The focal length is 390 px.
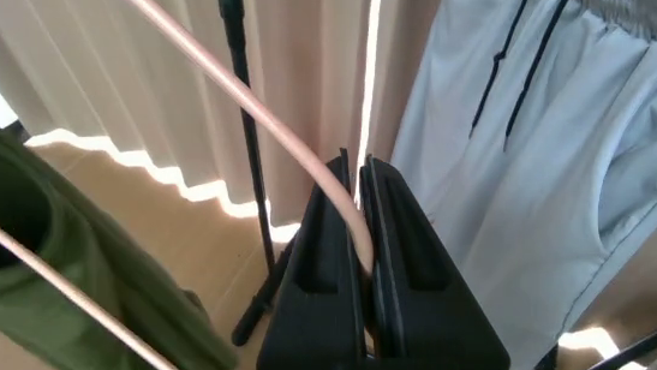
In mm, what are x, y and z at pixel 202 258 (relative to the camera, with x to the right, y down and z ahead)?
(-379, 222, 1172)

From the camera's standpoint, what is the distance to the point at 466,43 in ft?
1.58

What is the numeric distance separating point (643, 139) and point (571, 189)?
5.6 cm

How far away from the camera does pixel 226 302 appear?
1.09m

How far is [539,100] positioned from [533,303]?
19.3 centimetres

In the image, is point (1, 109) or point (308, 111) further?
point (1, 109)

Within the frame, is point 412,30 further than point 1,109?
No

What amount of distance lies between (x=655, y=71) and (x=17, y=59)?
4.266 ft

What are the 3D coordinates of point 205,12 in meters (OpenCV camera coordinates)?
(-0.235, -0.331, 0.747)

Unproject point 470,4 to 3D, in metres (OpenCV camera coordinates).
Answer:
(0.166, -0.212, 0.456)

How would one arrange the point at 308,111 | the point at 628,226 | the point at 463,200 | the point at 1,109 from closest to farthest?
the point at 628,226 < the point at 463,200 < the point at 308,111 < the point at 1,109

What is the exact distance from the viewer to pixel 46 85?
1.07m

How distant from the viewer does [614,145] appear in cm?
25.5

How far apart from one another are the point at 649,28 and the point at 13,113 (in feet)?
5.15

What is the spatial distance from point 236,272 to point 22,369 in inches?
23.20

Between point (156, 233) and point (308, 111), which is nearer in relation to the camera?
point (308, 111)

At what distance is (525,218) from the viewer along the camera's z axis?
356 millimetres

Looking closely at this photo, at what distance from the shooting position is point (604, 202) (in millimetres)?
280

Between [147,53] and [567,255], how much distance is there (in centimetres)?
90.4

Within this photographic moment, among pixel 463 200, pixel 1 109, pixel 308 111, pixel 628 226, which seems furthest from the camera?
pixel 1 109

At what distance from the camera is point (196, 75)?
0.92 meters

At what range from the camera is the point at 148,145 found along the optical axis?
46.94 inches

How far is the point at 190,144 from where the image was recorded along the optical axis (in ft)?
3.67
